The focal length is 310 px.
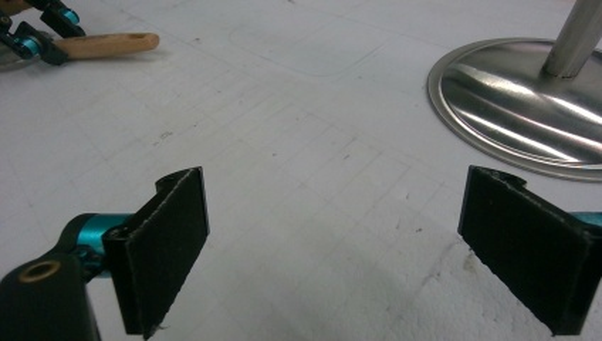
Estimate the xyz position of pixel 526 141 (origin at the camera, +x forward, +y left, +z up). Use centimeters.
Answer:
(17.4, -12.8, 1.6)

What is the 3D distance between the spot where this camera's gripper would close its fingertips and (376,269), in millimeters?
55

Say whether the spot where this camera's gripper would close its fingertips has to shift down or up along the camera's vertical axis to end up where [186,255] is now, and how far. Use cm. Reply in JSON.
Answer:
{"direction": "down", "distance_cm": 1.7}

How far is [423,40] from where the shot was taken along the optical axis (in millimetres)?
268

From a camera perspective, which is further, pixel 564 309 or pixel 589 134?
pixel 589 134

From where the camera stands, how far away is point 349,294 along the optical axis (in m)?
0.135

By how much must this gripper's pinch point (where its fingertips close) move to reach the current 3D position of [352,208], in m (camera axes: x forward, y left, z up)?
(0.051, -0.019, -0.014)

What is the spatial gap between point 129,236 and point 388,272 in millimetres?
113

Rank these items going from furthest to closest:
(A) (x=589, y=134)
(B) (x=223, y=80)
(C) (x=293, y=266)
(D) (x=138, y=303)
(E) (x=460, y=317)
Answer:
(B) (x=223, y=80) > (A) (x=589, y=134) > (C) (x=293, y=266) > (E) (x=460, y=317) > (D) (x=138, y=303)

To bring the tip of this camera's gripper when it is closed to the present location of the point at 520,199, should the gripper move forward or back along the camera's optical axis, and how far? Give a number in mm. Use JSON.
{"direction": "back", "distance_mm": 38}

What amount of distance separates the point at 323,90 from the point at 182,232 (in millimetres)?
178

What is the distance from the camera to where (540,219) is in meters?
0.068

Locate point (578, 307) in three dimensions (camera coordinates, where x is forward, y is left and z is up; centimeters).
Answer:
(6.3, -5.7, -2.8)

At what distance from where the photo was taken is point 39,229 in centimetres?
17.7

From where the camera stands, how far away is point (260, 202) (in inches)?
6.81

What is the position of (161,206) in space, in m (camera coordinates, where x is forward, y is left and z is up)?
(0.073, 0.033, -0.009)

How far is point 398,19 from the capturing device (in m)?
0.300

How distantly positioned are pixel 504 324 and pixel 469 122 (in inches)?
4.57

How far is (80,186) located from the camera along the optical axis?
0.196 metres

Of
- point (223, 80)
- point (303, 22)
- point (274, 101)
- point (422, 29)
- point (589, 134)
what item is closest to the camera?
point (589, 134)

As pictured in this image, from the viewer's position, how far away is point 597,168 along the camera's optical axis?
15.8 cm

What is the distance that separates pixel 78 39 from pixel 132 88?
0.101 m

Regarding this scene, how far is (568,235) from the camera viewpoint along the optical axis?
62 millimetres

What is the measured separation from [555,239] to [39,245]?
0.226m

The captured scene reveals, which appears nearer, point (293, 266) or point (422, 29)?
point (293, 266)

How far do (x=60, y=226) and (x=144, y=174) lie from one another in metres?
0.053

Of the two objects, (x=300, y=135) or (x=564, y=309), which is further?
(x=300, y=135)
